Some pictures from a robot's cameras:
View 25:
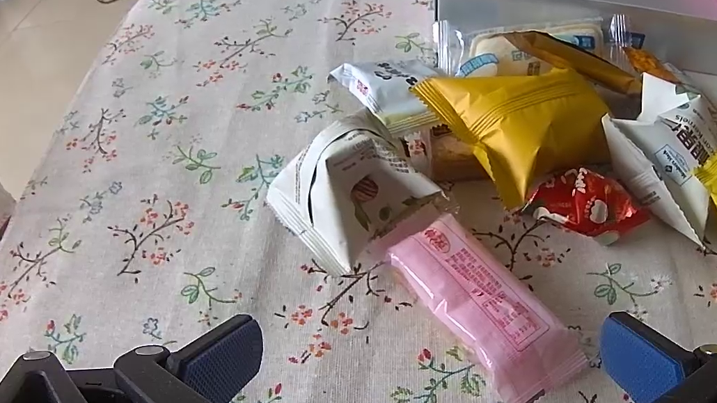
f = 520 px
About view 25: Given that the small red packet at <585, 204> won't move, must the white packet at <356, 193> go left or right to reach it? right
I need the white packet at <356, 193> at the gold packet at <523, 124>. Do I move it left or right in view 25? right
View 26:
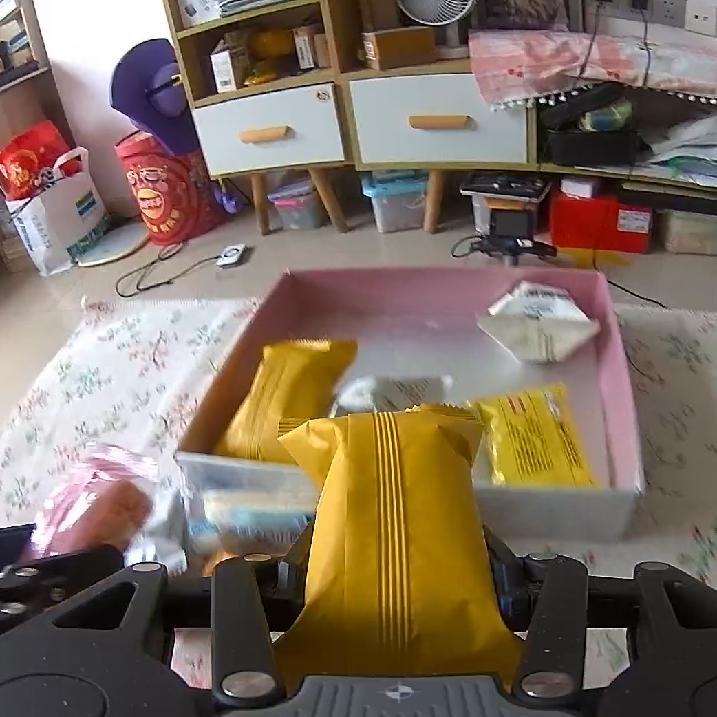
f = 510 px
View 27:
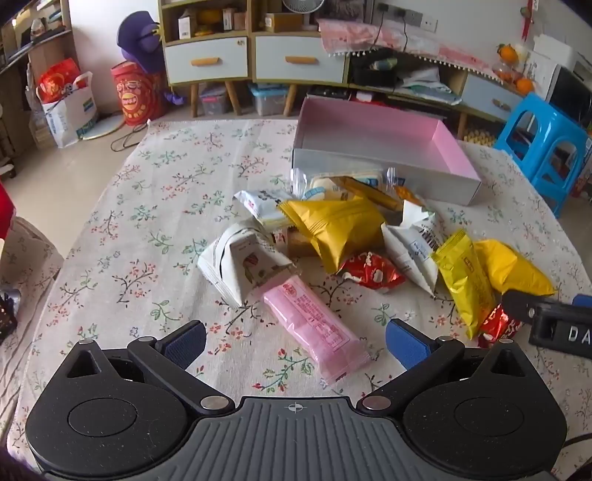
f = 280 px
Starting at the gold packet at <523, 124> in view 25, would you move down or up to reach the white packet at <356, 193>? down
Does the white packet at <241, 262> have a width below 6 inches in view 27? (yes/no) Yes
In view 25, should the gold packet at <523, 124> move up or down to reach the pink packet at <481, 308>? down
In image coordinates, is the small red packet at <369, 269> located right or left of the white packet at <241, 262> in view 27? right
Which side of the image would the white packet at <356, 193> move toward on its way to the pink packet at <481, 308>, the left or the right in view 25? right
